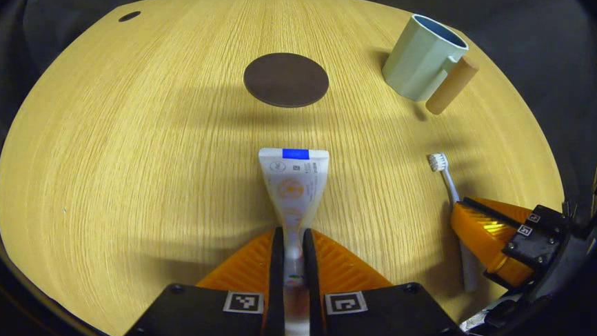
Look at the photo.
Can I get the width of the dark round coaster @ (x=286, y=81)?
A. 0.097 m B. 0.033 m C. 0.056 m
A
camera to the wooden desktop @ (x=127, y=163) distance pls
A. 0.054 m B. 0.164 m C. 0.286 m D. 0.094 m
B
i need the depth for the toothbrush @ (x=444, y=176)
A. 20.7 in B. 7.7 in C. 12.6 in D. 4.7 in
B
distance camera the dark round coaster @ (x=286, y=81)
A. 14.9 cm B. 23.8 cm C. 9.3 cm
B
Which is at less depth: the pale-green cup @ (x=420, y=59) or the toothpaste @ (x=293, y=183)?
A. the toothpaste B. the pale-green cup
A
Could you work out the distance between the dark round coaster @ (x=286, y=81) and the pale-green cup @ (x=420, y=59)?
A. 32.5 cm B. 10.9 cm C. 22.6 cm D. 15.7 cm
D
